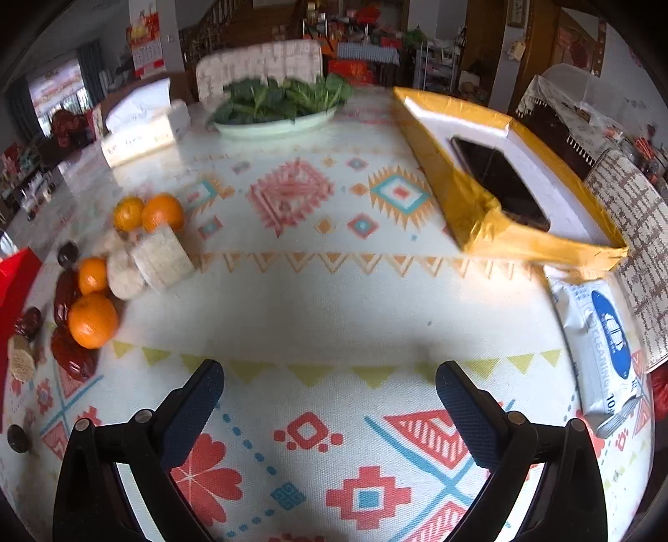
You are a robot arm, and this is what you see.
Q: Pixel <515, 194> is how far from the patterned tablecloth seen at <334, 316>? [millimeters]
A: They're about 213 millimeters apart.
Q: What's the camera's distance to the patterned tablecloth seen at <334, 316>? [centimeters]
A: 13.5 centimeters, roughly.
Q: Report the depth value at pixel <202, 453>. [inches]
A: I'd say 3.7 inches.
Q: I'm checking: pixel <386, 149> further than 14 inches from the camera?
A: No.
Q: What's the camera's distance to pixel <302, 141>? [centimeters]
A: Somewhere near 25.2 centimeters.
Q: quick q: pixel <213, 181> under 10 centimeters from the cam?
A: No.
